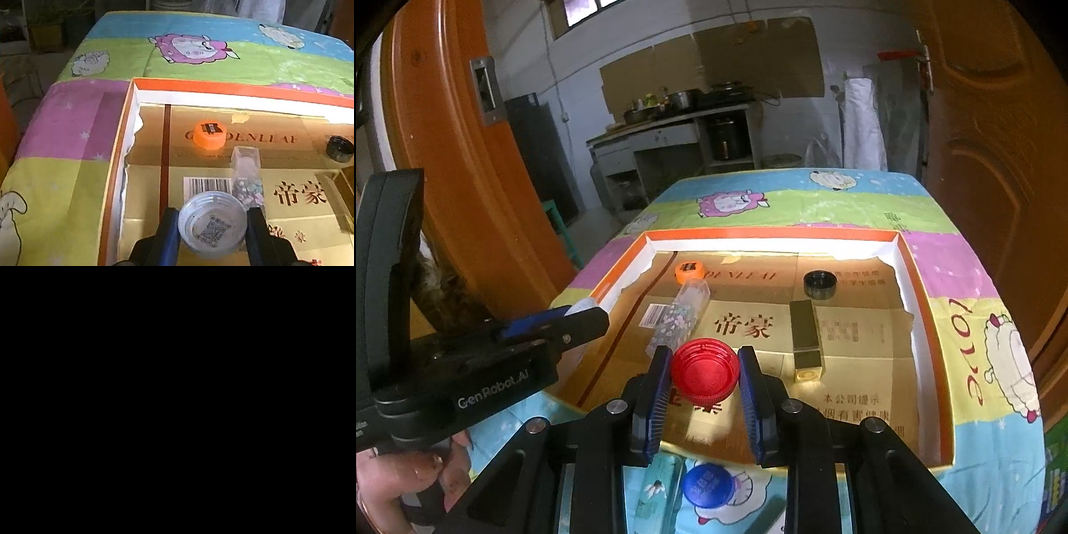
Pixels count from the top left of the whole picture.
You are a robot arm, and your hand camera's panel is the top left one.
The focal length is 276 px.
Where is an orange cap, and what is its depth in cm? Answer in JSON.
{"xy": [209, 134], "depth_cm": 24.0}
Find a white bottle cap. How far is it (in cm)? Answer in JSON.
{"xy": [213, 228], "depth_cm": 11.6}
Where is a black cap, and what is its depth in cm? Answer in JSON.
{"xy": [340, 148], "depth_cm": 25.6}
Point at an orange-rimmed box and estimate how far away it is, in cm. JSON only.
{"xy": [262, 94], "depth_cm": 28.5}
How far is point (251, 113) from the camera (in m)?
0.29
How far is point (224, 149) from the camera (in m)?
0.25
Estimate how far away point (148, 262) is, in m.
0.08
